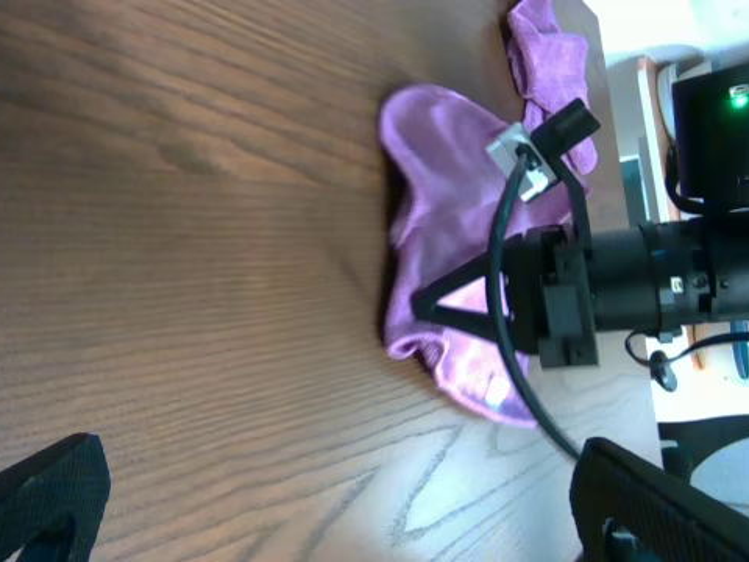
Compared with the jaws, the cloth at pixel <440, 130> is off to the right.
The end-effector-frame vertical offset from the gripper line to the cloth at pixel <440, 130> comes out to 0.5 cm up.
For the fingertips to be even with the cloth at pixel <440, 130>, the arm must advance 33.3 cm.
